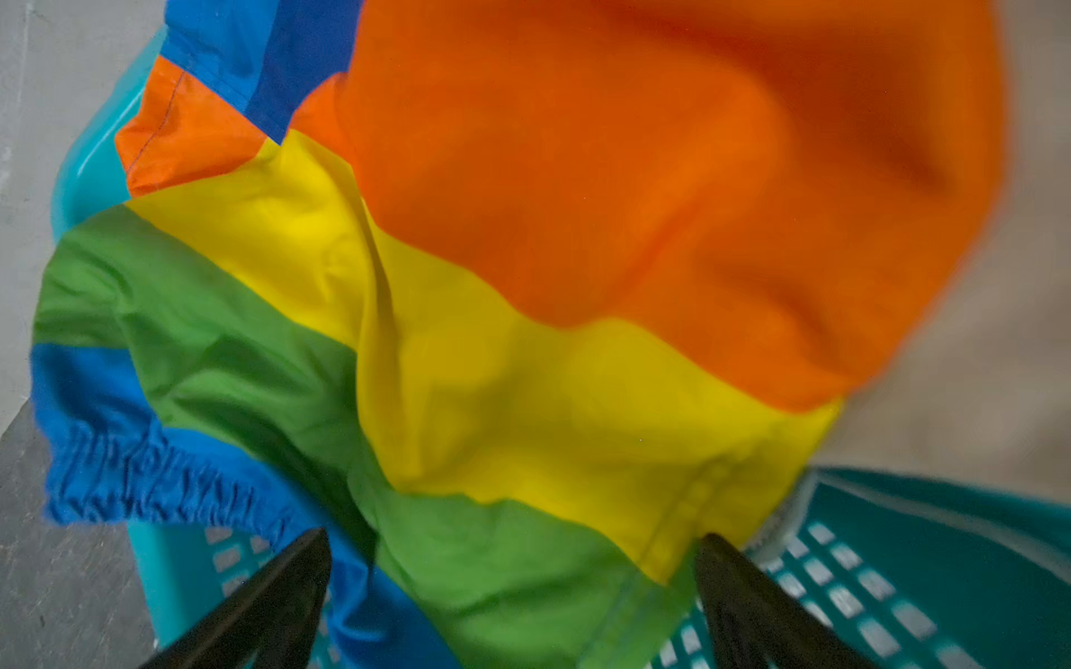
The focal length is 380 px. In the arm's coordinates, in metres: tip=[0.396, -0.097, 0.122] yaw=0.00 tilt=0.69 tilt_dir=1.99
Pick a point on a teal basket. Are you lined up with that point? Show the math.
Teal basket: at (931, 567)
Where the gripper would land if lowered vertically: (529, 524)
Gap right in the image ≈ 0.114 m
Gap up in the image ≈ -0.012 m
Image right, in the arm's axes = (cos(yaw), sin(yaw)) = (cos(0.00), sin(0.00)) = (1.000, 0.000)
Image up, in the arm's axes = (-sin(yaw), cos(yaw)) = (0.000, 1.000)
Move = gap right · image right + gap up · image up = 0.114 · (1.000, 0.000) + (-0.012) · (0.000, 1.000) = (0.114, -0.012) m
New position = tip + move = (0.396, -0.097) + (0.114, -0.012) = (0.510, -0.109) m
Length of the move = √(0.114² + (-0.012)²) = 0.115 m
Lined up (within 0.02 m)? 0.115 ≥ 0.02, so no
